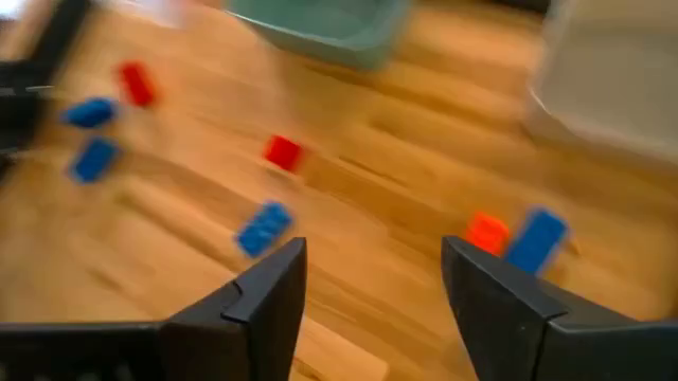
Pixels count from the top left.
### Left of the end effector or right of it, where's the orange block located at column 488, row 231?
From what I can see, right.

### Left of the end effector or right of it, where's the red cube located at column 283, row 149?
From what I can see, left.

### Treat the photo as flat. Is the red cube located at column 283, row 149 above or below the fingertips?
The red cube located at column 283, row 149 appears above the fingertips in the photo.

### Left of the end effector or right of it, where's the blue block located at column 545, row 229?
From what I can see, right.

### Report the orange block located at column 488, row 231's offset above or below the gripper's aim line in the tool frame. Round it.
It's 4 in down in the gripper's frame.

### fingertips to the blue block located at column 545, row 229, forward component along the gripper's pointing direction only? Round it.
Estimated 8 in.

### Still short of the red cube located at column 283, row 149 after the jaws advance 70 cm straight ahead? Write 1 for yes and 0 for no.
0

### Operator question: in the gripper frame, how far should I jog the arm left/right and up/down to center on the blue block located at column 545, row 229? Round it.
The gripper should go 7 in right and 4 in down.

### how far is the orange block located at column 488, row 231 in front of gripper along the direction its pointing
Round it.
8 in.

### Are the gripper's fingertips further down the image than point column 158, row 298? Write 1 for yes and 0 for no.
0.

